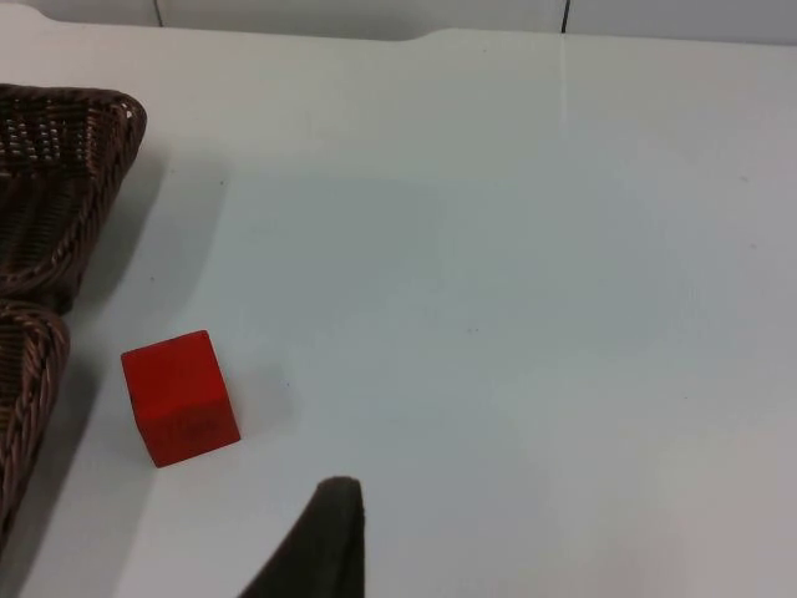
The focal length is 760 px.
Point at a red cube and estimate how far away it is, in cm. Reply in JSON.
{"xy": [181, 396], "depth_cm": 39.8}
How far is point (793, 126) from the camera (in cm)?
63.0
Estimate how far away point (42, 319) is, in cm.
41.0
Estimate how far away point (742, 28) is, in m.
0.708
